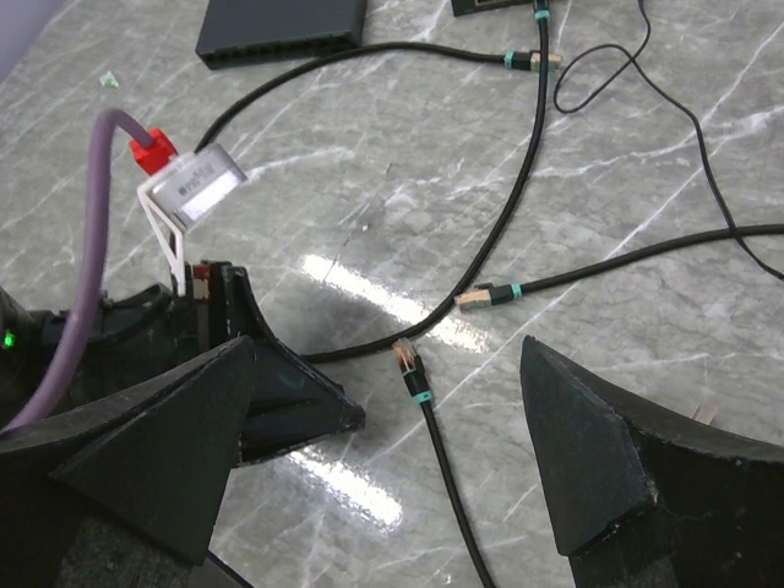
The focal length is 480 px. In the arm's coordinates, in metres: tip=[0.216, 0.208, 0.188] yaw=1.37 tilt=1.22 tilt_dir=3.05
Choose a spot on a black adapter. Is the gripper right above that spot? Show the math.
Black adapter: at (243, 31)
Going straight down, the gripper lands at: (470, 407)
Offset right in the image ≈ -0.192 m
Offset up in the image ≈ 0.340 m
Image right, in the arm's axes = (cos(yaw), sin(yaw)) = (cos(1.37), sin(1.37)) = (0.199, 0.980)
Image up, in the arm's axes = (-sin(yaw), cos(yaw)) = (-0.980, 0.199)
Move = offset right × image right + offset up × image up = -0.192 × (0.199, 0.980) + 0.340 × (-0.980, 0.199) = (-0.371, -0.120) m
Goal = tip + move = (0.216, 0.208) + (-0.371, -0.120) = (-0.155, 0.088) m
Length of the move = √((-0.371)² + (-0.120)²) = 0.390 m
Lined up (within 0.02 m)? 0.390 ≥ 0.02, so no
